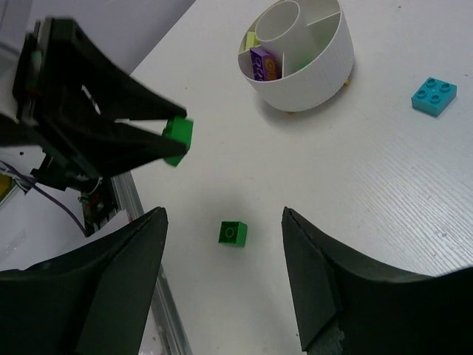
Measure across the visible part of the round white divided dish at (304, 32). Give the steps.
Physical span ~ 15.6 cm
Edge pixels: (239, 55), (353, 55)
Apparent span = 353 - 239 = 114 px
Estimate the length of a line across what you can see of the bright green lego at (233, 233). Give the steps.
Physical span ~ 3.7 cm
Edge pixels: (220, 231), (245, 235)
Apparent span = sqrt((245 - 220)**2 + (235 - 231)**2) = 25 px
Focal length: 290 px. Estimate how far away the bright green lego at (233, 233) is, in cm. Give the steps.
Depth = focal length * physical span / apparent span = 290 * 3.7 / 25 = 42.9 cm
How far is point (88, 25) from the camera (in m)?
0.724
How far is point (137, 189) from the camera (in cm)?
59.4
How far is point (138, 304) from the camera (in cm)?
10.8
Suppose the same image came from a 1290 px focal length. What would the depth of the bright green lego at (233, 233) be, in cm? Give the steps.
Depth = focal length * physical span / apparent span = 1290 * 3.7 / 25 = 190.9 cm
